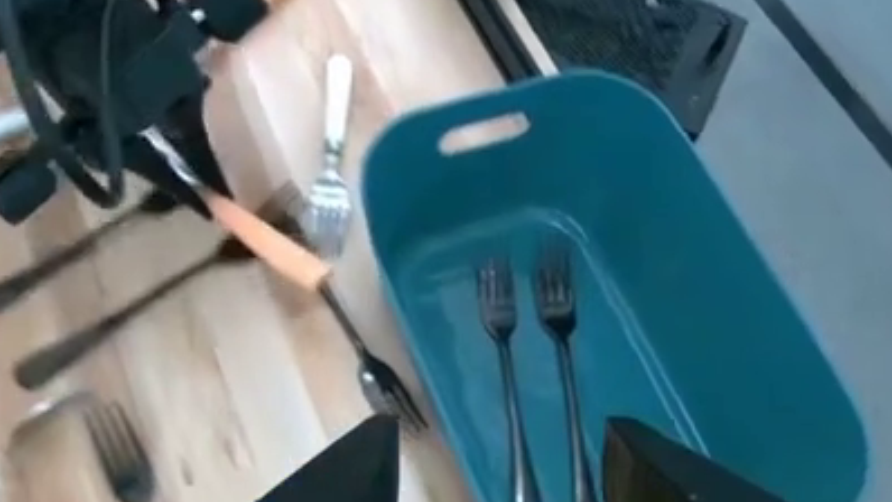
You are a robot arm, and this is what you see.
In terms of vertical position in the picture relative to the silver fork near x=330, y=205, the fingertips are further down.
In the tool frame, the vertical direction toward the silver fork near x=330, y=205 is down.
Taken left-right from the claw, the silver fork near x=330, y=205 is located 83 mm to the left.
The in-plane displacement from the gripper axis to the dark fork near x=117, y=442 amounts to 195 mm to the left and 157 mm down.
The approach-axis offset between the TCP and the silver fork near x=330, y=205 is 400 mm.
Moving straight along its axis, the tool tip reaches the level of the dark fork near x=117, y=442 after 273 mm.
